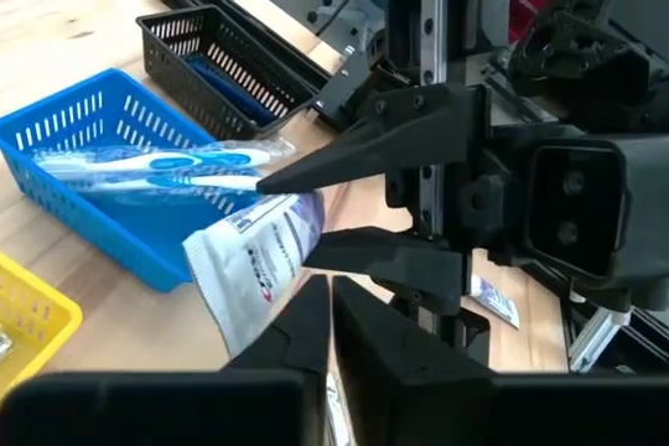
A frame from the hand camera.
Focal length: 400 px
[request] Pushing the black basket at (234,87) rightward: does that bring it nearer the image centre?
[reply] yes
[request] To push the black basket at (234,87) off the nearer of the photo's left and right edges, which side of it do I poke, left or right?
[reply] right
